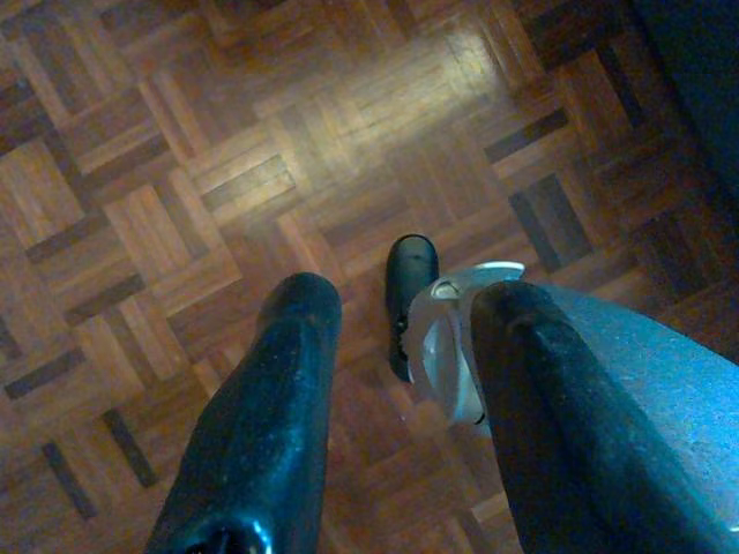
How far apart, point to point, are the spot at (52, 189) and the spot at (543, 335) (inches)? Close to 29.6 in.
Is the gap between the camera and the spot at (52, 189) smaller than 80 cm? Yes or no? yes
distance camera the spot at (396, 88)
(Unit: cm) Its depth is about 63.7 cm.
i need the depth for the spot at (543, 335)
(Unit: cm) Roughly 7.3 cm from the viewpoint.
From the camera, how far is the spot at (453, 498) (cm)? Around 67.5 cm.
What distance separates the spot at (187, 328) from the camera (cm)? Depth: 66.2 cm.
